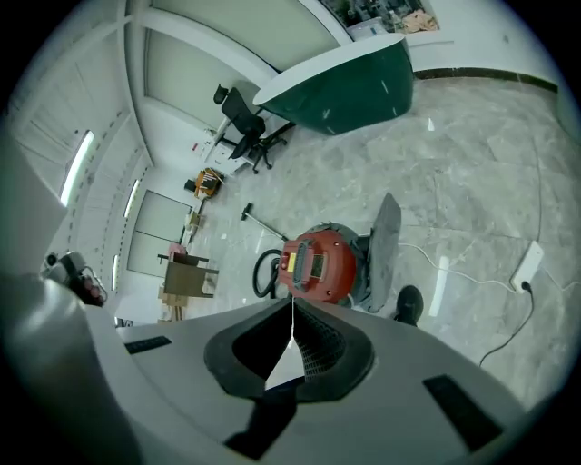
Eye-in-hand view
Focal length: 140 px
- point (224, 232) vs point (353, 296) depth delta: 189.3 cm
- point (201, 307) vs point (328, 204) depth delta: 132.7 cm
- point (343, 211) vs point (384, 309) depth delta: 30.6 cm
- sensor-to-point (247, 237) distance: 158.4 cm
